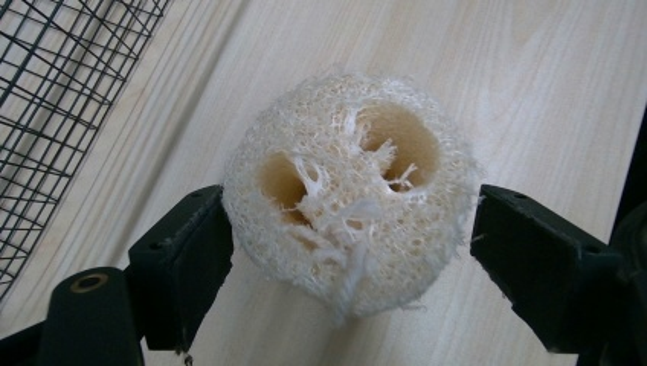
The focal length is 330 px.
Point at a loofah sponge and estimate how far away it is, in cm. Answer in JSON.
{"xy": [351, 177], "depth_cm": 8.0}
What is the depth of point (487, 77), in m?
0.167
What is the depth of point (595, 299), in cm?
6.4
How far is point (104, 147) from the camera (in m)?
0.159
